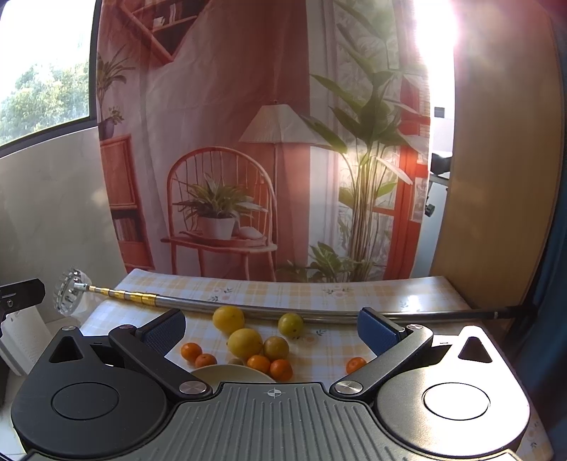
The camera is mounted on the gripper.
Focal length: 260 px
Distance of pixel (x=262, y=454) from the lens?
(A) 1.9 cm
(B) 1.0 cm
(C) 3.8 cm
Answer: (C)
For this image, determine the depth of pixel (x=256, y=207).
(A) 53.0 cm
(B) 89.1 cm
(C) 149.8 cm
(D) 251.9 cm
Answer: (B)
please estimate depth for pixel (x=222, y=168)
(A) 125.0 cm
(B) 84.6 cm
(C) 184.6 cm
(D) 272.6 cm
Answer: (B)
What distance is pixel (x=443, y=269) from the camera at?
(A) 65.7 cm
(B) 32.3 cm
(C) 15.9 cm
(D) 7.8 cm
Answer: (A)
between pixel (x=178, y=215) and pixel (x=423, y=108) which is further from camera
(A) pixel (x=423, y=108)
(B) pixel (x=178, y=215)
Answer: (B)
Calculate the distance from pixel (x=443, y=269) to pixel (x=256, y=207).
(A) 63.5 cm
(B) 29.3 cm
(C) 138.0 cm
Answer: (A)
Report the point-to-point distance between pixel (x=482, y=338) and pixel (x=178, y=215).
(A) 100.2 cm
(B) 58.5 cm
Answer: (A)
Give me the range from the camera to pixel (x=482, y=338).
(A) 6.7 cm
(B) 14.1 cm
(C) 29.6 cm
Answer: (A)
